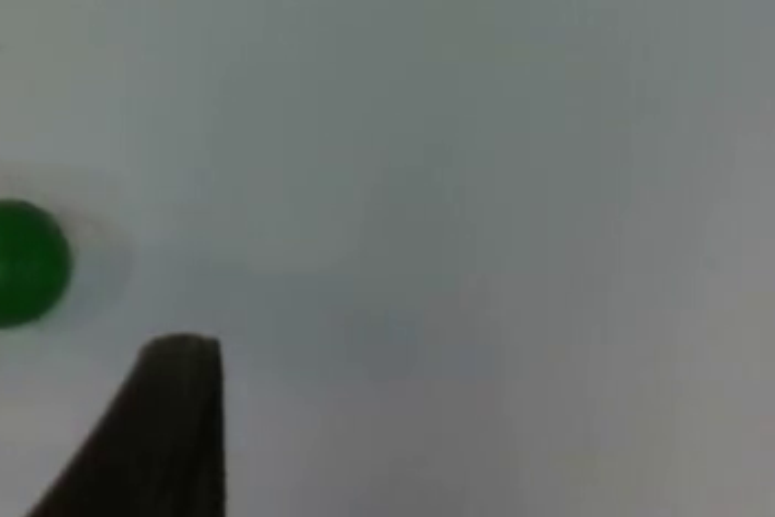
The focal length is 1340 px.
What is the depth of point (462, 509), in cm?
44.5
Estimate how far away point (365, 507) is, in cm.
44.4
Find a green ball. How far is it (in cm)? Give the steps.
Position in the image: (5, 257)
Edge pixels: (4, 199), (4, 328)
Size in pixels = 328 - 199 = 129 px
Real size ≈ 4.2 cm
Depth = focal length * real size / size in pixels = 1340 * 4.2 / 129 = 43.6 cm
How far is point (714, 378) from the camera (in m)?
0.469
